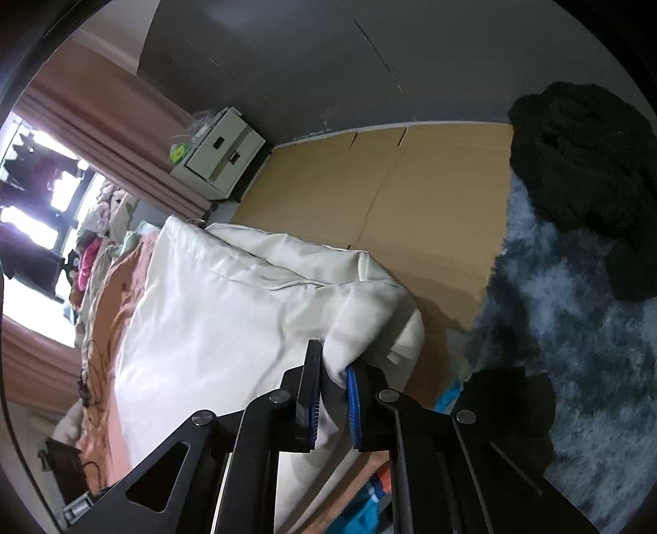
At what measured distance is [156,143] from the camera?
43.43 inches

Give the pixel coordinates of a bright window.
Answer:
(28, 228)

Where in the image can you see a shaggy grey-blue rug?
(575, 349)

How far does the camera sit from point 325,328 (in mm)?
144

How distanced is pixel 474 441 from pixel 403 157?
0.85m

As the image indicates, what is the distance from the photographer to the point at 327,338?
5.07 inches

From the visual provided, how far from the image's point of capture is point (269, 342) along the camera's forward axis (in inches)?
6.45

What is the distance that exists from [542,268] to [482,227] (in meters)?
0.18

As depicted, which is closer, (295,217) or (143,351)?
(143,351)

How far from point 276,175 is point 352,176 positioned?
0.53 meters

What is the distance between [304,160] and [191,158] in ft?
1.89

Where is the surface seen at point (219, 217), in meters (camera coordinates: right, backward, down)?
(-0.686, -1.435, -0.408)

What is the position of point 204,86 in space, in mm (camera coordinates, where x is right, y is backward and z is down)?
(-681, -934, -1065)

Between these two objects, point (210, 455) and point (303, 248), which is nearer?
point (210, 455)

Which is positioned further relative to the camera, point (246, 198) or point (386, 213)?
point (246, 198)

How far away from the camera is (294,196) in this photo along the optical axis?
1.02 meters

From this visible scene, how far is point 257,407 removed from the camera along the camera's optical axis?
0.08m

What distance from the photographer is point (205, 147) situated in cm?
105.0

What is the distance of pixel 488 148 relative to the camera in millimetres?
566
